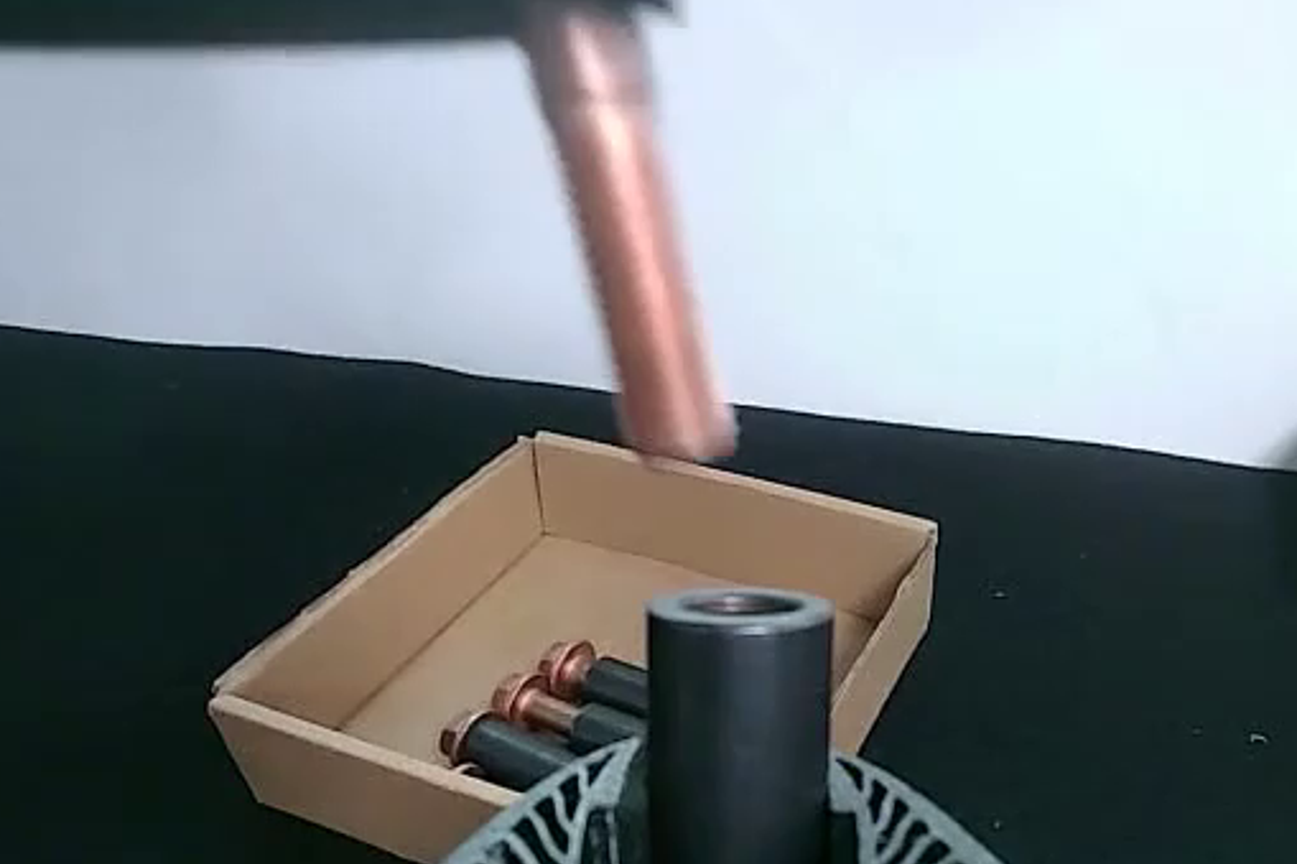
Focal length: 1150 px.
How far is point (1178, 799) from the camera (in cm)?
34.1
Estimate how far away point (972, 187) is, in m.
0.461
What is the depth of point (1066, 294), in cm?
47.6
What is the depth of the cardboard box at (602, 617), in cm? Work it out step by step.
Physical size ≈ 21.6 cm
Opposite edges: (214, 718), (937, 531)
Size in the image = √((937 − 214)² + (718 − 531)²) = 747 px
Distance = focal length × physical size ÷ size in the image = 1150 × 21.6 ÷ 747 = 33.3 cm
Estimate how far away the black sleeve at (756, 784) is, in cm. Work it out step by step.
Physical size ≈ 1.9 cm
Opposite edges: (648, 782), (826, 786)
Size in the image = √((826 − 648)² + (786 − 782)²) = 178 px
Distance = focal length × physical size ÷ size in the image = 1150 × 1.9 ÷ 178 = 12.3 cm
